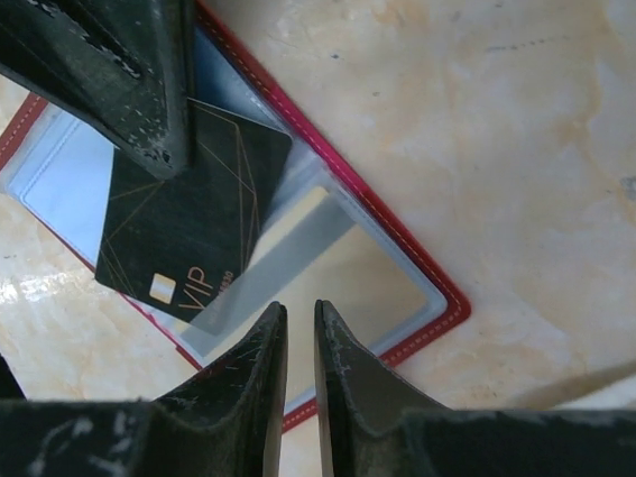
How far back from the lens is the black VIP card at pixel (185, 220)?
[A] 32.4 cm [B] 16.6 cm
[B] 16.6 cm

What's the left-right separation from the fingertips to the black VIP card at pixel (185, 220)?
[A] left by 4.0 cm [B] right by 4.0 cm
[A] left by 4.0 cm

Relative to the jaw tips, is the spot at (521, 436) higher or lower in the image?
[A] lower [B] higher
[A] lower

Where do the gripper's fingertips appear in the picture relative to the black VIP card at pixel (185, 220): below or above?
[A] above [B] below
[B] below

